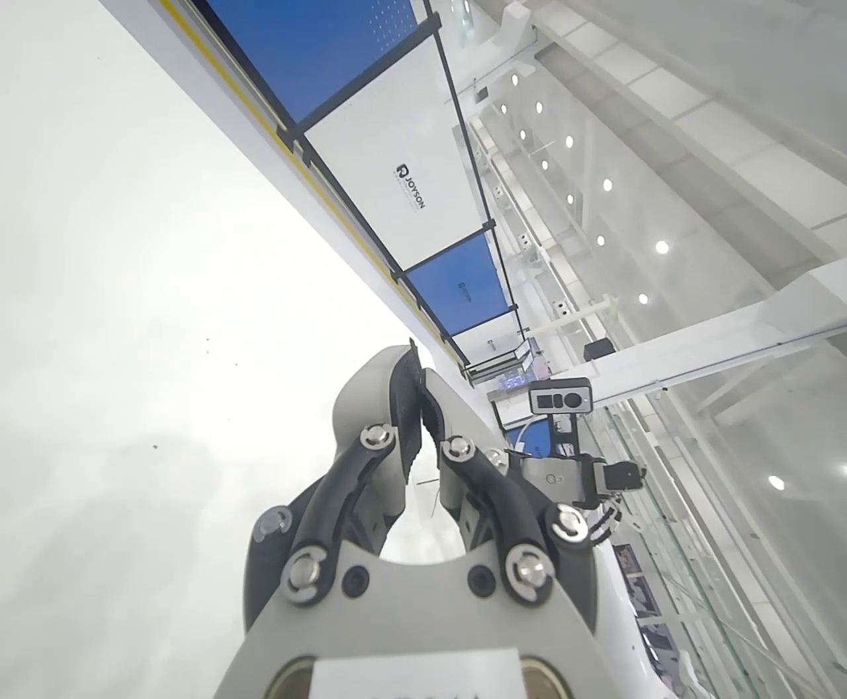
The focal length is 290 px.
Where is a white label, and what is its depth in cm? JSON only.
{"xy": [417, 676], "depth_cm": 4.6}
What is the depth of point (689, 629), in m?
4.25
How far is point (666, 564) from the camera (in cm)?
459.1
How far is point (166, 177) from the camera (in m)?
0.26
